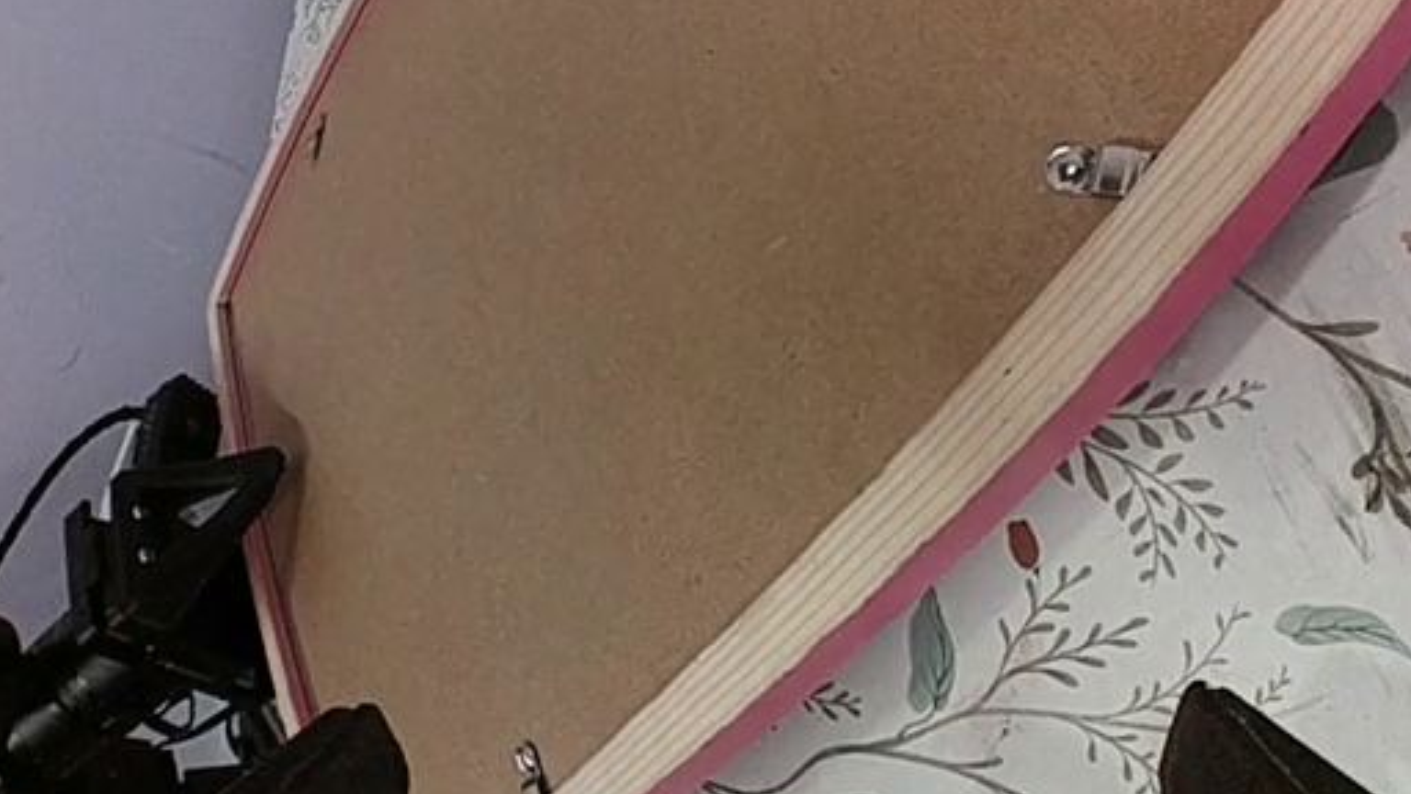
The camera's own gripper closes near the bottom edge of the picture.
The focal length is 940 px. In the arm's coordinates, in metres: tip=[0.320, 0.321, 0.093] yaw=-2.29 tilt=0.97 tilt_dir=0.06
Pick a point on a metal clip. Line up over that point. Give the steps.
Metal clip: at (1081, 169)
Going straight down, the gripper lands at: (1121, 635)
Gap right in the picture ≈ 0.007 m (measured in the arm's xy plane; from this camera angle, the point appears left of the landing spot)
Gap up in the picture ≈ 0.080 m
Picture right, in the arm's axes = (cos(yaw), sin(yaw)) = (cos(-2.29), sin(-2.29)) = (-0.659, -0.752)
Picture up, in the arm's axes = (-sin(yaw), cos(yaw)) = (0.752, -0.659)
Move = gap right × picture right + gap up × picture up = 0.007 × (-0.659, -0.752) + 0.080 × (0.752, -0.659) = (0.056, -0.058) m
Target = tip + move = (0.320, 0.321) + (0.056, -0.058) = (0.376, 0.263) m
Length of the move = √(0.056² + (-0.058)²) = 0.081 m
Already lined up (within 0.02 m)? 0.081 ≥ 0.02, so no
